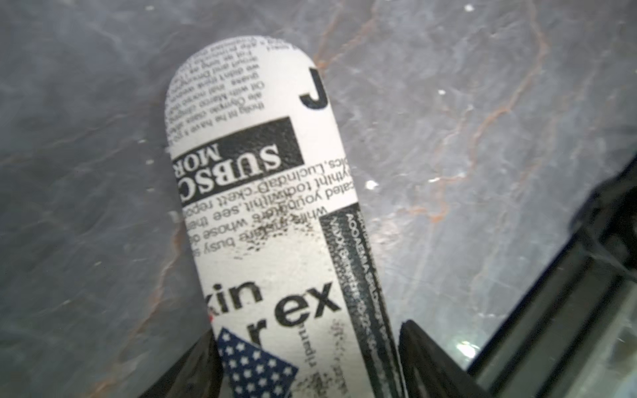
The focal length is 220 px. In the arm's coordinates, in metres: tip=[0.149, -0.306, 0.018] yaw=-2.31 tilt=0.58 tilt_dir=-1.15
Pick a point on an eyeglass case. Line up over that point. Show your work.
Eyeglass case: at (261, 213)
Where the gripper would land: (316, 327)
Offset right in the picture ≈ -0.023 m
Offset up in the picture ≈ 0.046 m
Picture right, in the arm's axes = (cos(yaw), sin(yaw)) = (cos(-2.31), sin(-2.31)) = (-0.674, -0.739)
Picture up, in the arm's axes = (-sin(yaw), cos(yaw)) = (0.739, -0.674)
Move = offset right × picture right + offset up × picture up = -0.023 × (-0.674, -0.739) + 0.046 × (0.739, -0.674) = (0.049, -0.014) m
Goal = tip + move = (0.149, -0.306) + (0.049, -0.014) = (0.198, -0.320) m
Distance to move = √(0.049² + (-0.014)²) = 0.051 m
Lined up before the move (within 0.02 m)? 0.051 ≥ 0.02, so no
